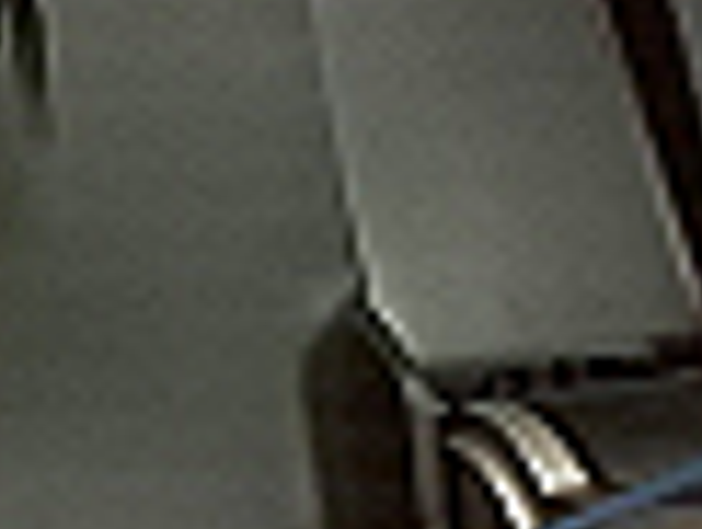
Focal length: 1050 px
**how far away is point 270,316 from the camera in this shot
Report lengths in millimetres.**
445 millimetres or so.

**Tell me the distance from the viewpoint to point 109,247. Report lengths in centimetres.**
The camera is 42.9 centimetres from point 109,247.

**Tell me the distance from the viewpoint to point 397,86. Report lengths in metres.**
The depth is 0.522 metres.

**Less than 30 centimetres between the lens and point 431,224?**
No.

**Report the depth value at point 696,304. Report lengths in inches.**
Close to 21.8 inches.

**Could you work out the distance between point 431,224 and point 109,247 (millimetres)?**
approx 160 millimetres

